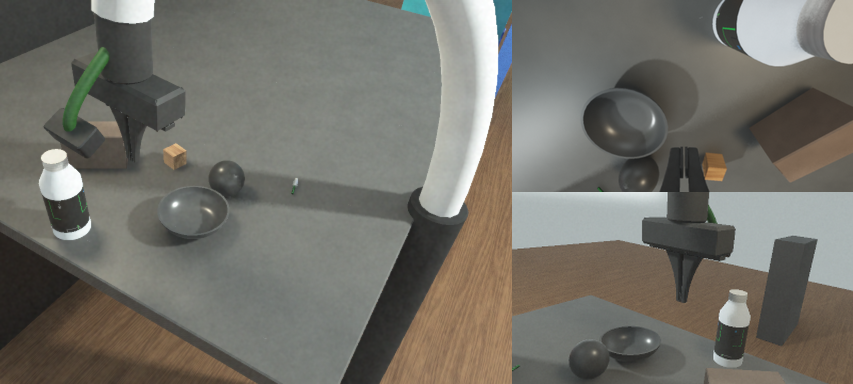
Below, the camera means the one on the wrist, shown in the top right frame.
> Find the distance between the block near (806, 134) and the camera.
163 mm
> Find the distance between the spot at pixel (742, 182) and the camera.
277 mm
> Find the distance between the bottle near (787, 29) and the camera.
66 mm
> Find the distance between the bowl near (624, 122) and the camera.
211 mm
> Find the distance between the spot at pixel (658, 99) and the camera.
201 mm
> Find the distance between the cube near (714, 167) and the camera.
220 mm
